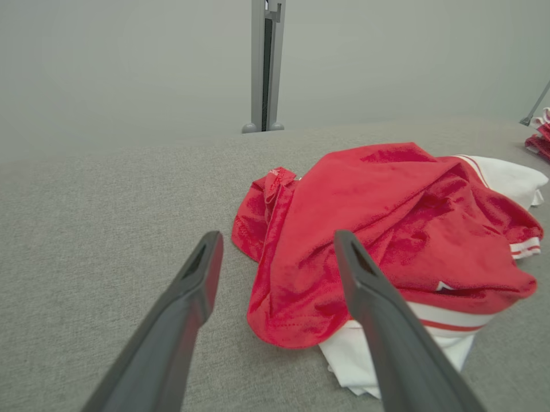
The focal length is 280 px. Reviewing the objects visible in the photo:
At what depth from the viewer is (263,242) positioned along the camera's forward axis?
0.757ft

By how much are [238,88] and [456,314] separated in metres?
0.670

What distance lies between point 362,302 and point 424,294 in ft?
0.372

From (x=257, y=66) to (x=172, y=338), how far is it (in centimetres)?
71.4

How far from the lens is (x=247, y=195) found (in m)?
0.257

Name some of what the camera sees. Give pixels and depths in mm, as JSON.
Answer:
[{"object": "garment", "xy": [377, 229], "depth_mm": 190}]

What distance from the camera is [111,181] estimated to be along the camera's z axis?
313 millimetres

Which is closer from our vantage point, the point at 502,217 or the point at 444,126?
the point at 502,217

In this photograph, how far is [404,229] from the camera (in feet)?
0.641

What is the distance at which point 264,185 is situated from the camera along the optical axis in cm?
24.3

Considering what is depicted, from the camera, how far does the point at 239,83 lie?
689 mm

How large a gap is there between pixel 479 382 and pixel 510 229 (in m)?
0.155

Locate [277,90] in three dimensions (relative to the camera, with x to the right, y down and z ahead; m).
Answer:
(0.006, -0.293, 0.722)

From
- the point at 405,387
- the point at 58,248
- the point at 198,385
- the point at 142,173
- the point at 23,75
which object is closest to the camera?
the point at 405,387

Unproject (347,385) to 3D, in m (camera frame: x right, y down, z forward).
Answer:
(0.042, 0.105, 0.156)

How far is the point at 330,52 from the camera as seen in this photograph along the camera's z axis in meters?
0.695

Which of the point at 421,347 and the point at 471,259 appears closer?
the point at 421,347

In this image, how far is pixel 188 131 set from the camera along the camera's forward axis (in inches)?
28.34
